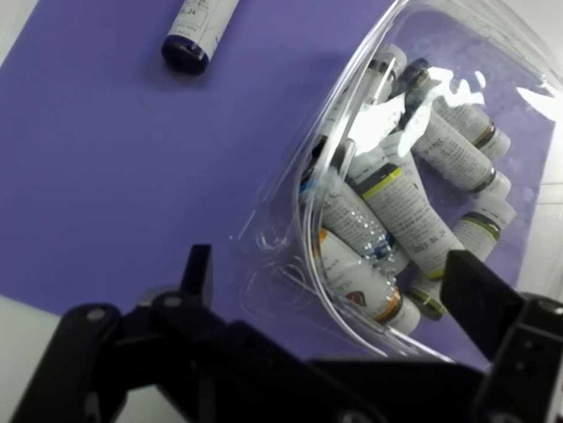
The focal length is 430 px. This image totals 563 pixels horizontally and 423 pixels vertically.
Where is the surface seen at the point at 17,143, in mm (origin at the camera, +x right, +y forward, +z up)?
(-123, 192, 32)

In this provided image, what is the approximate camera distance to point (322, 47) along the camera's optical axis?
0.846 ft

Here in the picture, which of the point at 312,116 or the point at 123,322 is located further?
the point at 312,116

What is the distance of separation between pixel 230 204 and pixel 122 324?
125 mm

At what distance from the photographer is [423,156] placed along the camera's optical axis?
0.872 ft

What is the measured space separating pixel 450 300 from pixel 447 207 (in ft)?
0.419

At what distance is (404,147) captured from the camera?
246mm

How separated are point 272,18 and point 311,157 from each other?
0.086 metres

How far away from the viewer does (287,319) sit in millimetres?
236

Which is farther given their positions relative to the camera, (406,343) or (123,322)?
(406,343)

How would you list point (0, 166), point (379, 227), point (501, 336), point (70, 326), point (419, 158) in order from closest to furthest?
point (70, 326), point (501, 336), point (0, 166), point (379, 227), point (419, 158)

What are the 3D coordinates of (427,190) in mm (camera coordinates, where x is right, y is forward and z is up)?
(89, 273, 13)

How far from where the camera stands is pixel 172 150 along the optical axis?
219 millimetres

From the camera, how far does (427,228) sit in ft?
0.727

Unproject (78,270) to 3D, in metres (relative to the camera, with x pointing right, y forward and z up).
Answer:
(-0.096, 0.198, -0.028)

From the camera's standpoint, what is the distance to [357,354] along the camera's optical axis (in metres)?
0.249

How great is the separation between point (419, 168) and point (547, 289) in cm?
13.1

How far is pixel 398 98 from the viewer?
251mm

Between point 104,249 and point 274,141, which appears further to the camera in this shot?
point 274,141

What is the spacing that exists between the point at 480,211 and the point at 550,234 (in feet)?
0.312

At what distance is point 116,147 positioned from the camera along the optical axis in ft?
0.685

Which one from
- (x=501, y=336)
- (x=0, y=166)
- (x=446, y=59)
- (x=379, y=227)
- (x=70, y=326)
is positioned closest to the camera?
(x=70, y=326)

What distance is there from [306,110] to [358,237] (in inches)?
3.09
